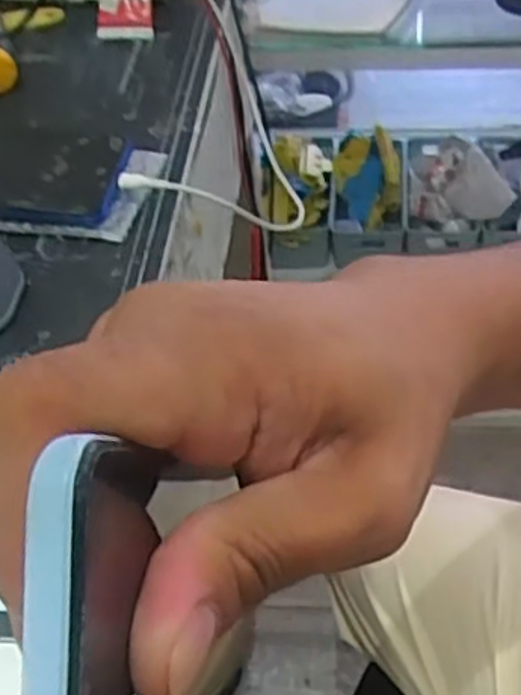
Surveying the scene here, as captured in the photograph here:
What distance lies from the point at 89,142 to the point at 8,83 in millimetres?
133

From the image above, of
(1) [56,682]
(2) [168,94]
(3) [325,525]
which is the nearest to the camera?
(1) [56,682]

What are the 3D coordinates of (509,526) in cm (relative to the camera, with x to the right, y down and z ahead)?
(16.8, 12.0, 56.7)

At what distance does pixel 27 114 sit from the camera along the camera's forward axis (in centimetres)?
64.8

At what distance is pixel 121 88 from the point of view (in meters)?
0.664

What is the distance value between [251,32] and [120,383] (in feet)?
3.071

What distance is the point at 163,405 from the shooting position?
15.6 centimetres

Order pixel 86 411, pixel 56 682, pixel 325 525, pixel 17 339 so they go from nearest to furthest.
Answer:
pixel 56 682
pixel 86 411
pixel 325 525
pixel 17 339

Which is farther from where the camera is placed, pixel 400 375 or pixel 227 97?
pixel 227 97

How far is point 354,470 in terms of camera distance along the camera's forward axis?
183 millimetres

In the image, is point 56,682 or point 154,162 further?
point 154,162

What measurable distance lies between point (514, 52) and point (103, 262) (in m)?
0.718

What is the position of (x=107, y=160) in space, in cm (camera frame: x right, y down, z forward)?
(-9.2, -11.3, 55.9)

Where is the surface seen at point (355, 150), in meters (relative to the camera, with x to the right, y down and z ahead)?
(0.138, -0.278, 1.269)

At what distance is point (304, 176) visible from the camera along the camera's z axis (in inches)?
47.91

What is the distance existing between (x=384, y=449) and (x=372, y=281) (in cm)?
5.8

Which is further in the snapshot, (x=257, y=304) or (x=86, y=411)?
(x=257, y=304)

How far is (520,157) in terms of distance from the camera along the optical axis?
4.163ft

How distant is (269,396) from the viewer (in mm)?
172

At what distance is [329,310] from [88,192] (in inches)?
15.07

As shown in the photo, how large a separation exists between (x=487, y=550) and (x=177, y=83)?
39.9cm

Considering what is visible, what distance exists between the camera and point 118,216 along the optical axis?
54.3cm

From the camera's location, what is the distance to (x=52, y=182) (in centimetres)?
55.0
